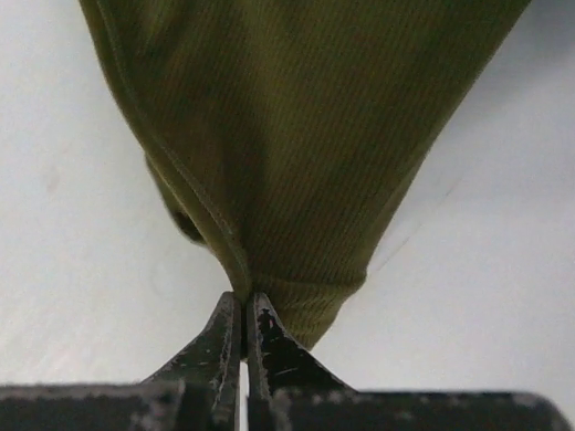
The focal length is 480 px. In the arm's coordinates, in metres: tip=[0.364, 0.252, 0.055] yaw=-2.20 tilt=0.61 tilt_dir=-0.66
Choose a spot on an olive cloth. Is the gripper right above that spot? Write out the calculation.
Olive cloth: pixel (290, 82)
Where the gripper would land: (244, 263)
Offset right in the picture ≈ 0.015 m
Offset up in the picture ≈ 0.066 m
Picture right, in the arm's axes = (cos(yaw), sin(yaw)) = (cos(-2.20), sin(-2.20)) = (-0.589, -0.808)
Picture up, in the arm's axes = (-sin(yaw), cos(yaw)) = (0.808, -0.589)
Move = offset right * picture right + offset up * picture up = 0.015 * (-0.589, -0.808) + 0.066 * (0.808, -0.589) = (0.044, -0.051) m
New position = tip + move = (0.364, 0.252) + (0.044, -0.051) = (0.408, 0.201) m
Distance to move = sqrt(0.044^2 + (-0.051)^2) = 0.067 m
Lined up (within 0.02 m)? 0.067 >= 0.02, so no
